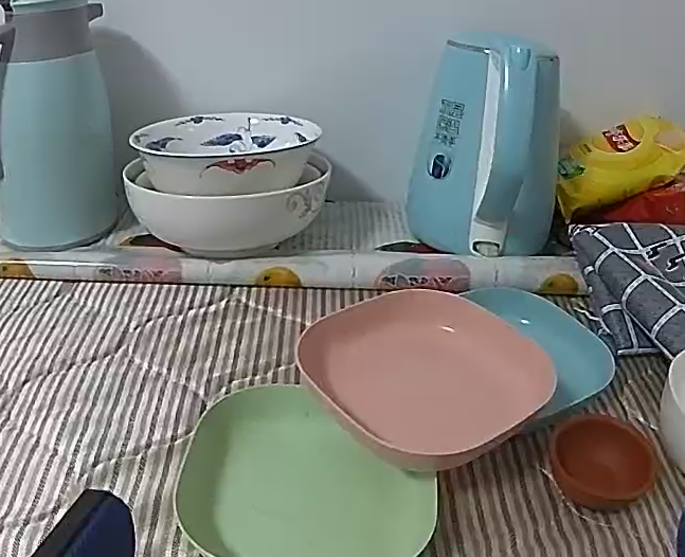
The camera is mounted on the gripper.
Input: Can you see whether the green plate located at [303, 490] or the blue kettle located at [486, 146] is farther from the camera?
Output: My answer is the blue kettle.
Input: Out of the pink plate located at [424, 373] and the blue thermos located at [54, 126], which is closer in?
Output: The closer one is the pink plate.
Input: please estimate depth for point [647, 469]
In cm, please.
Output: 35.7 cm or so.
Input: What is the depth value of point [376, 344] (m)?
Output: Point [376, 344] sits about 0.434 m away.
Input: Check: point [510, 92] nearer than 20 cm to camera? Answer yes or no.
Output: no
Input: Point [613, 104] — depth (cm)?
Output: Maybe 69.3 cm.
